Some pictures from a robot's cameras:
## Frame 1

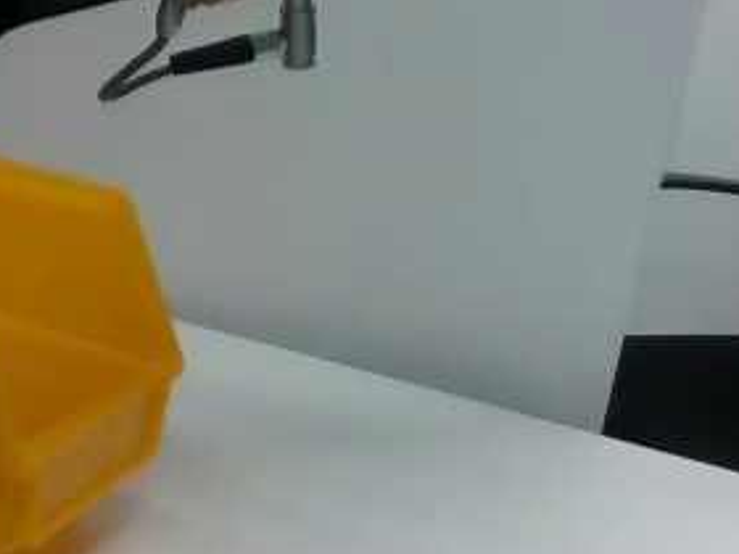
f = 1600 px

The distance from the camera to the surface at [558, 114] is 86 cm.
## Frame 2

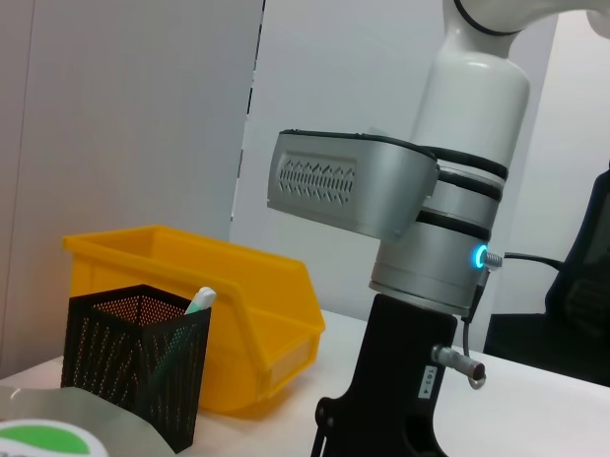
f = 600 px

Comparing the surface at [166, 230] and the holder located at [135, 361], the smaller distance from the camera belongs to the holder located at [135, 361].
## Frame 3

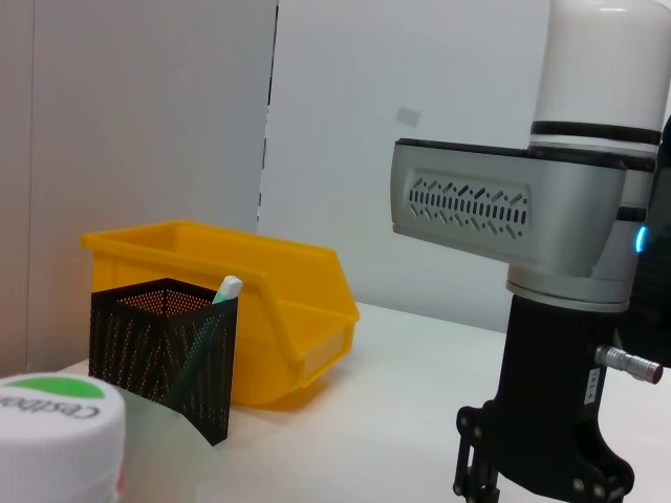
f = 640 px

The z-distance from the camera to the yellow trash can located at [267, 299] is 49 cm.
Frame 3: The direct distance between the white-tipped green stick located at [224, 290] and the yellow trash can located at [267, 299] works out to 5 cm.
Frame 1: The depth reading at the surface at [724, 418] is 199 cm.
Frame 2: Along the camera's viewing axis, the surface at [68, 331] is 42 cm out.
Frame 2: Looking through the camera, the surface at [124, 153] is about 66 cm away.
